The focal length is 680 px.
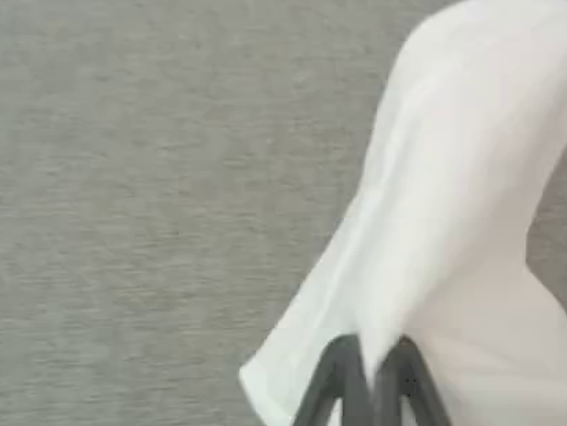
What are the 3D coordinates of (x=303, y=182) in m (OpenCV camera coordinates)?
(0.006, -0.008, 0.191)

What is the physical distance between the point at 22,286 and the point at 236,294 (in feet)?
0.183

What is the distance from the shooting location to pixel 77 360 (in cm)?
17.3

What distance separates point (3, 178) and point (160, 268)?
5.7cm

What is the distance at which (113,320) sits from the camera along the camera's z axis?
17.7 centimetres

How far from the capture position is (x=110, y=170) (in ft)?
0.665

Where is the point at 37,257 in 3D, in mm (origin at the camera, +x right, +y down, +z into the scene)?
(-64, 12, 191)

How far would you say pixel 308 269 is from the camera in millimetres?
176

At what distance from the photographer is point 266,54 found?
0.221m

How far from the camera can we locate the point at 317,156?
195 millimetres

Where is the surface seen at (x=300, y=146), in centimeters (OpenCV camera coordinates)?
(0.5, -1.8, 19.8)

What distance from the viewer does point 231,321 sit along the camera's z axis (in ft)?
0.563

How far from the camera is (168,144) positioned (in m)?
0.205

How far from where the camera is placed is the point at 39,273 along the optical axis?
18.8cm
